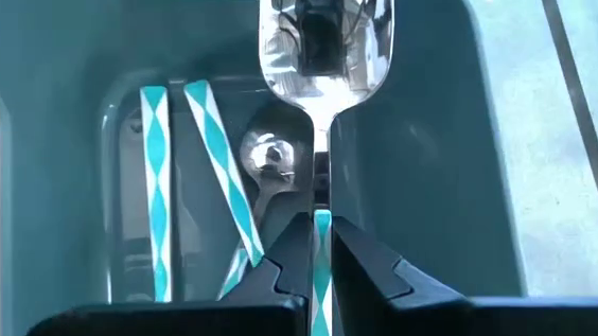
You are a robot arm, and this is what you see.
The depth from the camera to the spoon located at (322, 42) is 10.6 centimeters.
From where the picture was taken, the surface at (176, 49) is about 13.7 centimeters away.
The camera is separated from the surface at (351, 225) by 9.4 centimeters.
